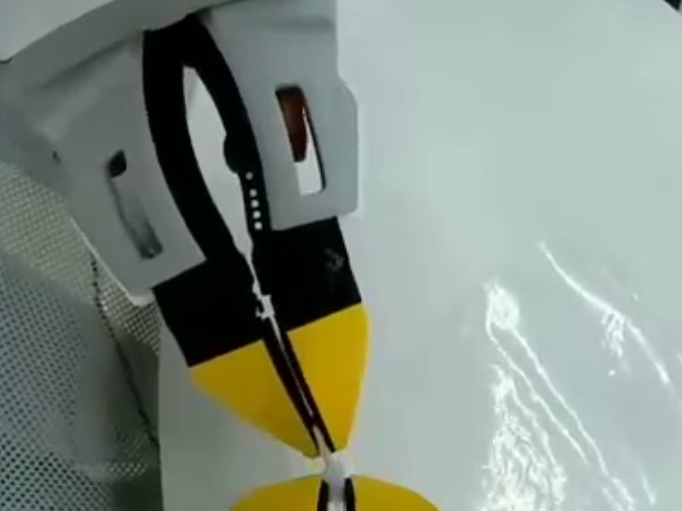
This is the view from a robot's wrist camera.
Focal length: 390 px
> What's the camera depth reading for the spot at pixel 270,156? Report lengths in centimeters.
8.0 cm.
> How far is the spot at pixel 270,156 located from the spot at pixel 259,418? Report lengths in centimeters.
6.8 cm.
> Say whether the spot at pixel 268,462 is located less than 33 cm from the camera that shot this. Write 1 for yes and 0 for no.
1
